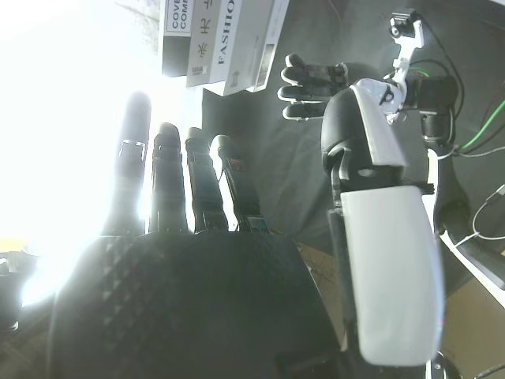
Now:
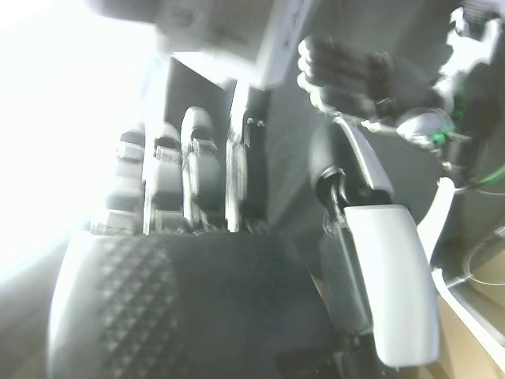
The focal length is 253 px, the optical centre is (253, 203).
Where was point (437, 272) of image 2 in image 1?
[444, 234]
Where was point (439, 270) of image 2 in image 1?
[445, 232]
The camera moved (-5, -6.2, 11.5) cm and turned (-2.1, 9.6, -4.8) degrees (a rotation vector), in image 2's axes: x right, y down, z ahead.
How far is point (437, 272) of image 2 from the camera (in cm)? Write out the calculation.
In image 1: (444, 234)
Lens distortion: too large to triangulate
Estimated depth ≈ 50.0 cm
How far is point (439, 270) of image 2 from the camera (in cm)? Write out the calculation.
In image 1: (445, 232)
Lens distortion: too large to triangulate
Estimated depth ≈ 49.6 cm
